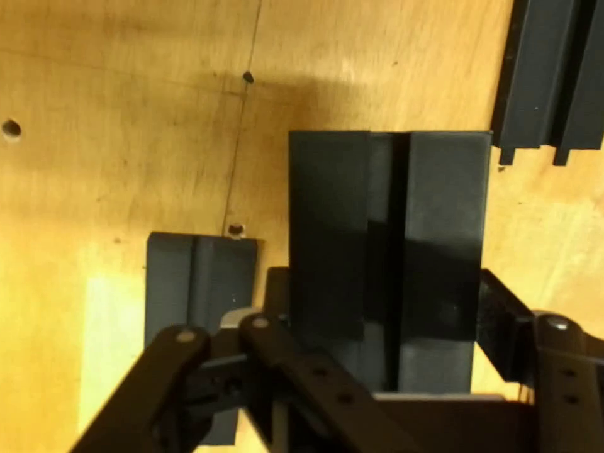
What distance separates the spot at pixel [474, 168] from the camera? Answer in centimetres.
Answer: Approximately 14.2 centimetres.
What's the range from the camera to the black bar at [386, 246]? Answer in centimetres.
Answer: Approximately 15.4 centimetres.
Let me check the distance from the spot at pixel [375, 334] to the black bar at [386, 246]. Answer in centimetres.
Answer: Approximately 3.1 centimetres.
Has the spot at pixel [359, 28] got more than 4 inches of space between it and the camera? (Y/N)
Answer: Y.
